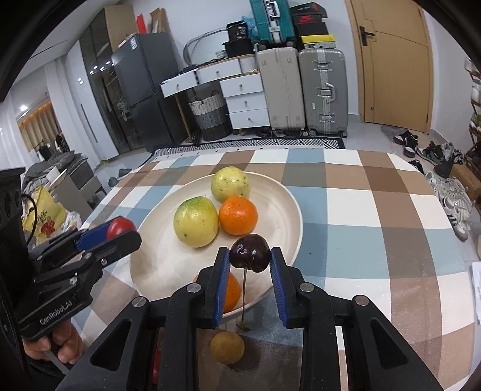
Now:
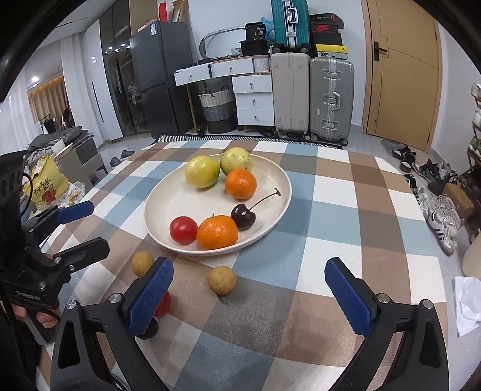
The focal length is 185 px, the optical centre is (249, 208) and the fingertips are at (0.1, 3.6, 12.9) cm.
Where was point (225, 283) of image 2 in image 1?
[231, 356]
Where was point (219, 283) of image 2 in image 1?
[224, 356]
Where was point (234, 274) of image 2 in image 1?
[240, 340]
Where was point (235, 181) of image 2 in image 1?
[230, 215]
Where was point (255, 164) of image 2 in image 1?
[254, 183]
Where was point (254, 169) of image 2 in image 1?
[253, 191]
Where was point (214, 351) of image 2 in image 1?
out of view
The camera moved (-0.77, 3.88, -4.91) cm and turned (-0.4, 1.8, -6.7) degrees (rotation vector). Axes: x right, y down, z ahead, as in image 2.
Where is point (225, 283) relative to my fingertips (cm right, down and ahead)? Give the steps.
Match in image 1: (231, 356)
Lens distortion: too large to triangulate
Estimated depth ≈ 15.3 cm
Right of the camera ≈ -2.1 cm
Down from the camera ≈ 6.6 cm
Offset = (right, down, depth) - fingertips = (-2.1, 6.6, 15.3) - (0.1, 3.6, 12.9) = (-2.2, 3.0, 2.4) cm
If I closed now, would that point be between the fingertips? no
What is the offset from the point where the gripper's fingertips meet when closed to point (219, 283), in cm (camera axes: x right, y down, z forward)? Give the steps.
Match in image 1: (224, 356)
Lens distortion: too large to triangulate
Estimated depth ≈ 15.3 cm
Right of the camera ≈ -2.6 cm
Down from the camera ≈ 6.7 cm
Offset = (right, down, depth) - fingertips = (-2.6, 6.7, 15.3) - (0.1, 3.6, 12.9) = (-2.7, 3.1, 2.4) cm
If I closed now, would that point be between the fingertips? no
